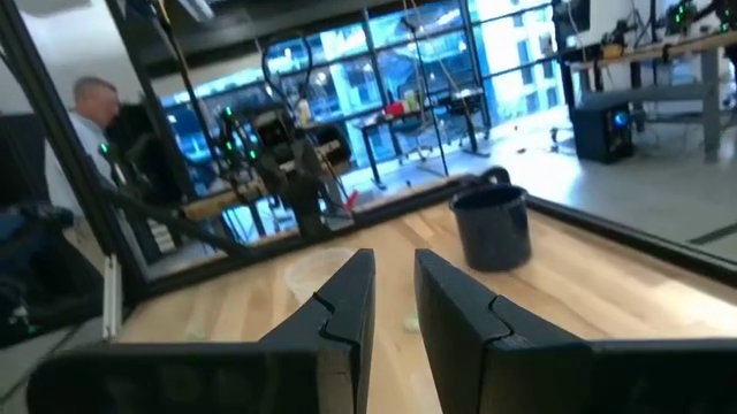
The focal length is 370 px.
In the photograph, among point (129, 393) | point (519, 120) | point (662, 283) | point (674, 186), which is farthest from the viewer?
point (519, 120)

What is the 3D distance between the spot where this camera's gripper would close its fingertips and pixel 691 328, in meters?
0.339

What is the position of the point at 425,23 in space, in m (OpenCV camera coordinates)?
(0.667, -2.054, 4.221)

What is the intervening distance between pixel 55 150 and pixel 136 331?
33.9 cm

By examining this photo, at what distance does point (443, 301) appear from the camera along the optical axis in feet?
0.260

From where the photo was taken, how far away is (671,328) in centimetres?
31.5

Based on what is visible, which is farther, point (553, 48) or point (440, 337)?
point (553, 48)

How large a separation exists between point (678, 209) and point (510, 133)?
8.290 ft

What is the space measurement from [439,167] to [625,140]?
1.673m

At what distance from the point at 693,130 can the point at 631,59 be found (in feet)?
2.662

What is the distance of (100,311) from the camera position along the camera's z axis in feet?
2.346

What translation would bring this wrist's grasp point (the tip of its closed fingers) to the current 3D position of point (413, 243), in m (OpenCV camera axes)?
(0.070, 0.046, 0.530)

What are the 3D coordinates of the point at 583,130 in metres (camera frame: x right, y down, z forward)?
(1.943, -0.671, 3.343)

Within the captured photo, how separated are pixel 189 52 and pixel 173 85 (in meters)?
0.700

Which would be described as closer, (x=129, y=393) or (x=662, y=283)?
(x=129, y=393)

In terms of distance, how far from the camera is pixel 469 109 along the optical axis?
4.373 meters

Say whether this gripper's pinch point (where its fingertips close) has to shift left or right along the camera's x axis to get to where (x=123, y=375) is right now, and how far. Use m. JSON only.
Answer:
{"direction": "left", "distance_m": 0.034}

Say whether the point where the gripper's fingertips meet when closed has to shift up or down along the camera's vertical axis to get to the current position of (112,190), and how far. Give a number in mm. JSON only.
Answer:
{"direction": "up", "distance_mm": 46}

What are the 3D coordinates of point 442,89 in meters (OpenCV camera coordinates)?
(0.889, -1.356, 4.372)

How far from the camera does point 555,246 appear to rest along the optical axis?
1.629 ft

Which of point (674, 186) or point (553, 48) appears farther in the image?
point (553, 48)

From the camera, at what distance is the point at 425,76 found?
14.190ft

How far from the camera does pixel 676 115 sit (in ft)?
9.761

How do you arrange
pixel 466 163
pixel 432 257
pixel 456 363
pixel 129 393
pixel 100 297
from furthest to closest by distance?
1. pixel 466 163
2. pixel 100 297
3. pixel 432 257
4. pixel 456 363
5. pixel 129 393

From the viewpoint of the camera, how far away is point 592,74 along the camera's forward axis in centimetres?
349.8

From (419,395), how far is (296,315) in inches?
11.84

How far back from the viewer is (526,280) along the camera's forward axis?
0.443 metres
